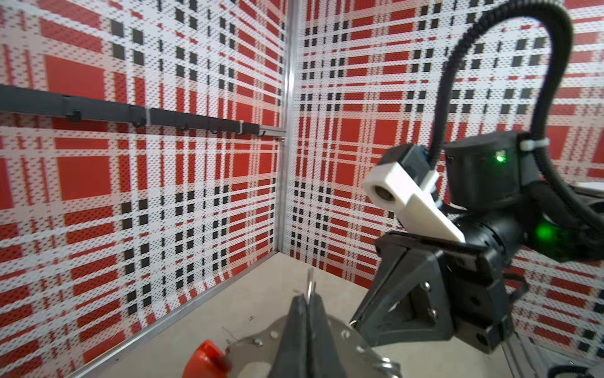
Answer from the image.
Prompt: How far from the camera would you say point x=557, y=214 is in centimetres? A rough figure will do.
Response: 19 cm.

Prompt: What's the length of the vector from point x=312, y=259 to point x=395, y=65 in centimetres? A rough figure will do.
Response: 70 cm.

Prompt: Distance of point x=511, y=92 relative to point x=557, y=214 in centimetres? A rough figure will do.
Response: 49 cm.

